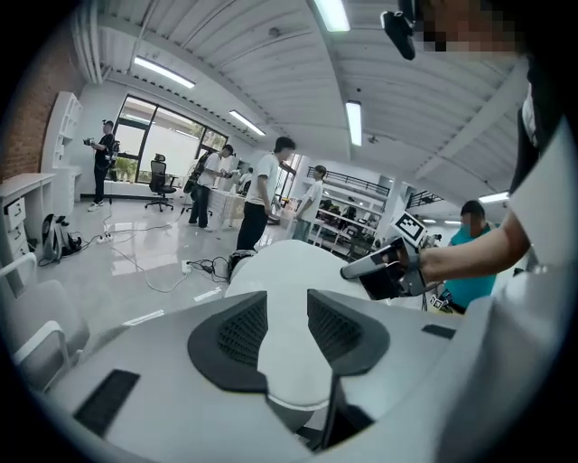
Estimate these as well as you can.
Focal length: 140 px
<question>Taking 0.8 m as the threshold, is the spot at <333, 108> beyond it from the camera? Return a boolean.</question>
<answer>true</answer>
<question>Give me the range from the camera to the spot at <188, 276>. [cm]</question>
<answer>Around 116.6 cm.</answer>
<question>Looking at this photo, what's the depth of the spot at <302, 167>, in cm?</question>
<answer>The camera is 540.3 cm from the spot at <302, 167>.</answer>
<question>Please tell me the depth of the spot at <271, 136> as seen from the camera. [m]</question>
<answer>Estimated at 3.847 m.</answer>
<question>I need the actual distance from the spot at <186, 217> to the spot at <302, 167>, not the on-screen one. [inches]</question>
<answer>I get 181.6 in.</answer>
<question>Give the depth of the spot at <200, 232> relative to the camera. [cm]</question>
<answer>About 212.0 cm.</answer>
